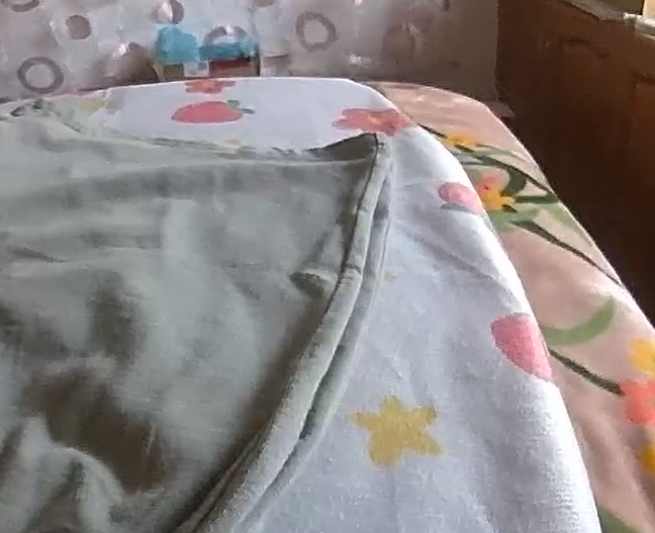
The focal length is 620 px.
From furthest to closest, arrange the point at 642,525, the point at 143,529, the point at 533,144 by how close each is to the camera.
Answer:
1. the point at 533,144
2. the point at 642,525
3. the point at 143,529

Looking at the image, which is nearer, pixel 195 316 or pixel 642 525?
pixel 195 316

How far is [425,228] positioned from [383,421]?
4.34 inches

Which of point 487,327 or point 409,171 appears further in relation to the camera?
point 409,171

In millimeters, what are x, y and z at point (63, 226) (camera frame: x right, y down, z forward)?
(-101, -18, 228)

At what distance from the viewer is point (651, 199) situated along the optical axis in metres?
1.363

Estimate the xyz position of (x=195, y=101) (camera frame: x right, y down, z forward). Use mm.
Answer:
(-83, -114, 409)

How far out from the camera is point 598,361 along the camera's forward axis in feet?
2.015

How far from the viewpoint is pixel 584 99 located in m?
1.615

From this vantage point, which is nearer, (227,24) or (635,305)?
(635,305)

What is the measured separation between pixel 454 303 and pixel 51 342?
13.0 centimetres

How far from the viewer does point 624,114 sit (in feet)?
4.716

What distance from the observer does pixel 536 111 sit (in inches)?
74.70

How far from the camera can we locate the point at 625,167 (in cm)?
146.4

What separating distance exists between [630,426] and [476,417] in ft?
1.492

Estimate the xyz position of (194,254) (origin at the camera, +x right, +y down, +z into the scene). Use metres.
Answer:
(-0.047, -0.005, 0.218)

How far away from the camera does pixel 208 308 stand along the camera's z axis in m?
0.189

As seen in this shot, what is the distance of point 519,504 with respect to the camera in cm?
14.0

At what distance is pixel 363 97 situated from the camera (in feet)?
1.381

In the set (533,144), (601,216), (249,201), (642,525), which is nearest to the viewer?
(249,201)

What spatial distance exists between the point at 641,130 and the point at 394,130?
1297 millimetres

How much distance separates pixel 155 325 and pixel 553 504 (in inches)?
4.70

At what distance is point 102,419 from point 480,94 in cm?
221.4
